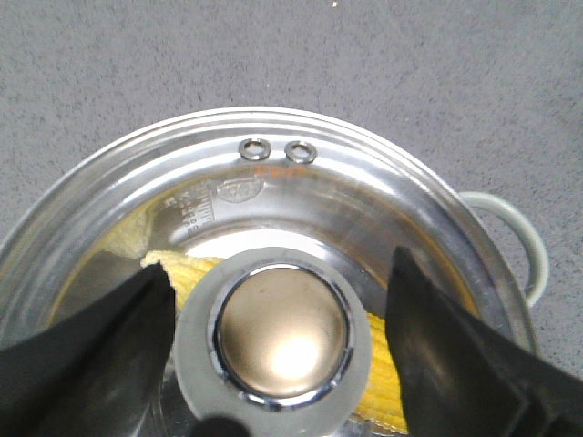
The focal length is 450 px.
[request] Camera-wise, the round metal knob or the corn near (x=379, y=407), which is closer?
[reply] the round metal knob
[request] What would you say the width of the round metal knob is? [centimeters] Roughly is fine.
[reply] about 4 centimetres
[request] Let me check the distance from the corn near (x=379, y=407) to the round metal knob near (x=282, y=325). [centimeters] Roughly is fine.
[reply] about 12 centimetres
